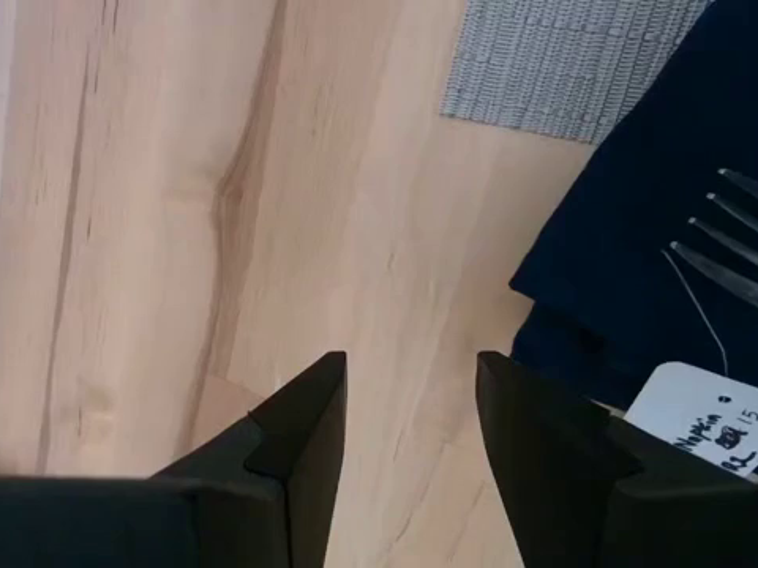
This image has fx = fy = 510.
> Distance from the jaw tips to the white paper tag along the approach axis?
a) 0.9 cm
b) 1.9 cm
b
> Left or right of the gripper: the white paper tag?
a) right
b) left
a
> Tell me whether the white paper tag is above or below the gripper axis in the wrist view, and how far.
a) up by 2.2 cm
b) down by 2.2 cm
b
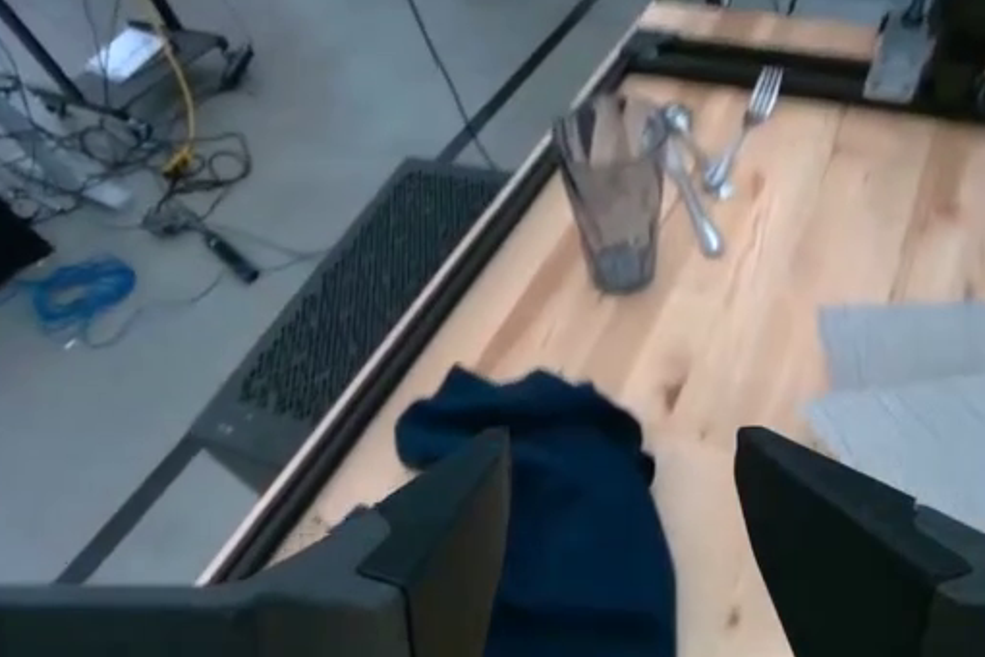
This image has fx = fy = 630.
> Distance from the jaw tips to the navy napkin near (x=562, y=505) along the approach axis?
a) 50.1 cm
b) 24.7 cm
b
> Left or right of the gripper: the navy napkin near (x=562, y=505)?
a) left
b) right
a
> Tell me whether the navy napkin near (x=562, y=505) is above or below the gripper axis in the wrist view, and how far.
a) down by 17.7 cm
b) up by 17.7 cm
a
